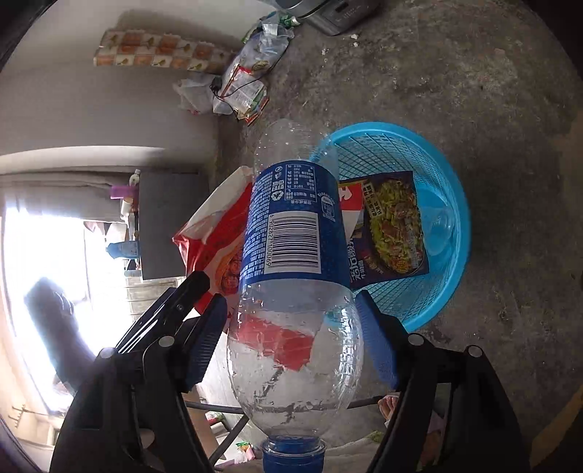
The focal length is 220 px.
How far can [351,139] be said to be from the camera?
243 millimetres

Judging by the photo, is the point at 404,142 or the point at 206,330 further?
the point at 404,142

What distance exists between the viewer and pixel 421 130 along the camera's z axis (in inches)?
13.49

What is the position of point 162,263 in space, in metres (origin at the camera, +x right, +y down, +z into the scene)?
(-0.610, 0.110, 0.955)

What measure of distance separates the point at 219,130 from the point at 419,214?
1118 mm

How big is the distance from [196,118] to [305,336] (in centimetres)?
128.5

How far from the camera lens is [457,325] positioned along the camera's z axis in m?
0.305

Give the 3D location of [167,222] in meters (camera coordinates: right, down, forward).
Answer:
(-0.613, -0.092, 1.010)

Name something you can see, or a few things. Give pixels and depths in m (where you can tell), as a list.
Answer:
- round blue plastic basket (450, 202)
- dark glossy noodle packet (392, 226): 0.337 m
- Pepsi bottle (294, 291): 0.094 m

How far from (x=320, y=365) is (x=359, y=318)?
1.33 inches

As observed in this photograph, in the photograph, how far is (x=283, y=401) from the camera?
0.239 feet

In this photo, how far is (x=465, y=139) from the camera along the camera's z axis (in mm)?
275

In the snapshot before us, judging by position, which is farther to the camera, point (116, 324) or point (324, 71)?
point (116, 324)

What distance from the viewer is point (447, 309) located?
32.3 cm

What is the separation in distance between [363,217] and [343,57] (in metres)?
0.480

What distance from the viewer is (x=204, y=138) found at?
1.068 meters

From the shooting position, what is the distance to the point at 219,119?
110.1cm

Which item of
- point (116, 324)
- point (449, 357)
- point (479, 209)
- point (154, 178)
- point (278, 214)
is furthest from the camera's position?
point (116, 324)
